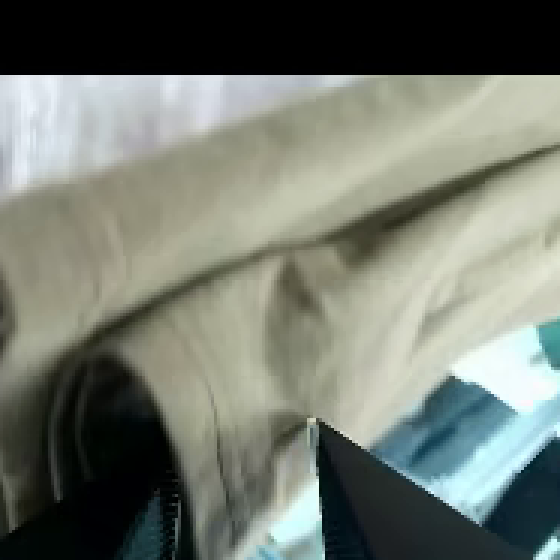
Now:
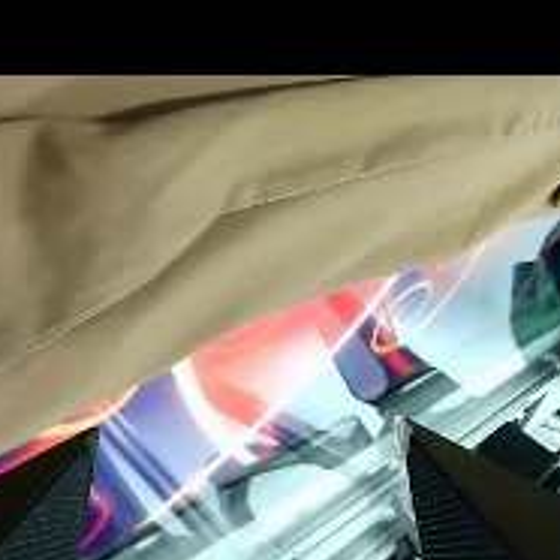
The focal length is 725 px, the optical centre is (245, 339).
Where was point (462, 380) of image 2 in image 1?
[517, 405]
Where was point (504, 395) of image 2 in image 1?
[546, 412]
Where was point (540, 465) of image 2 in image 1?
out of view
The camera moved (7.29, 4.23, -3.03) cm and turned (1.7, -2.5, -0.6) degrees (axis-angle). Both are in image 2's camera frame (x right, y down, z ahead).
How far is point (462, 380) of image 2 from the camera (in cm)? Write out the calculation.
Same point in image 1: (517, 405)
Lens distortion: small
Without the rotation = (517, 405) rotated by (-1.7, 2.5, 0.6) degrees = (554, 431)
Parallax in x = 554 - 462 = 92 px
Pixels from centre = 554 - 245 = 309 px
Depth = (focal length * move right - pixels from centre * move ahead) / parallax = (725 * 7.29 - 309 * (-3.03)) / 92 = (5285.25 - (-936.27)) / 92 = 6221.52 / 92 = 67.6 cm
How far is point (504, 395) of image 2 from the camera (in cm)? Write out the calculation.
Same point in image 1: (546, 412)
Lens distortion: small
Without the rotation = (546, 412) rotated by (-1.7, 2.5, 0.6) degrees = (584, 439)
Parallax in x = 584 - 504 = 80 px
Pixels from centre = 584 - 245 = 339 px
Depth = (focal length * move right - pixels from centre * move ahead) / parallax = (725 * 7.29 - 339 * (-3.03)) / 80 = (5285.25 - (-1027.17)) / 80 = 6312.42 / 80 = 78.9 cm
